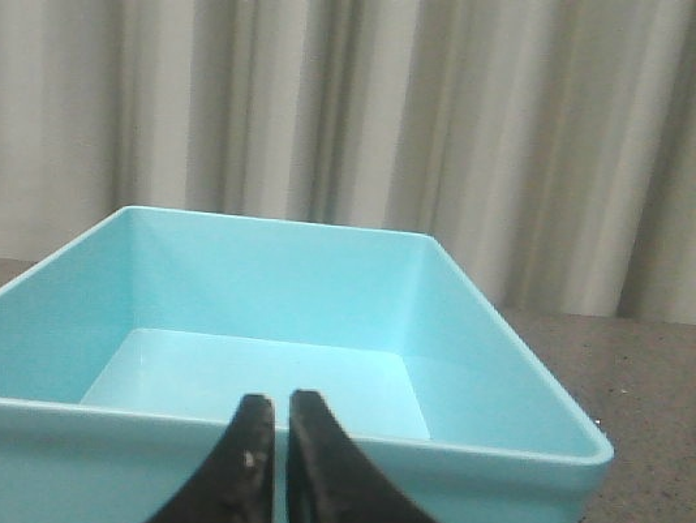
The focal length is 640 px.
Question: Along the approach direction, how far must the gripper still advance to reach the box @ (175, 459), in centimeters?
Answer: 7.6 cm

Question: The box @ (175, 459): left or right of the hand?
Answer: left

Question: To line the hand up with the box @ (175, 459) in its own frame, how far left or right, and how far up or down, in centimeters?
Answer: 3.2 cm left, then 5.2 cm down

